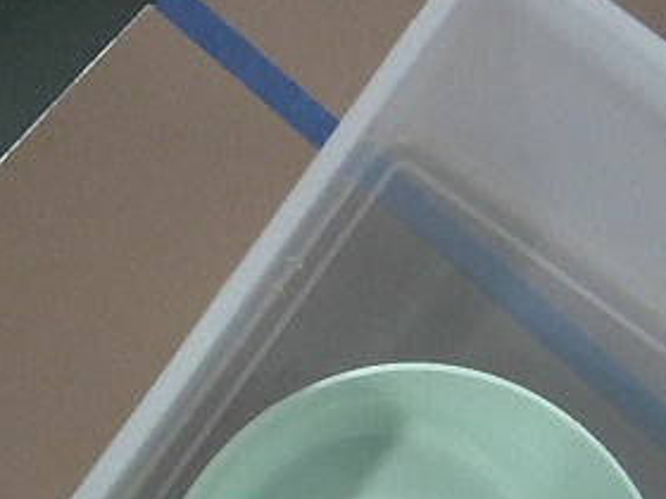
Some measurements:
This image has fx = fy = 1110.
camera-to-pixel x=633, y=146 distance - 0.244 metres.
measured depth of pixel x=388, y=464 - 0.292 metres.
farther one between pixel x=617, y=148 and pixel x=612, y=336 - Pixel x=612, y=336.
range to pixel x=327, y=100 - 0.304 metres.
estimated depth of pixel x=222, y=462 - 0.257 metres.
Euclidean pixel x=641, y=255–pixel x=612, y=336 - 0.027 metres.
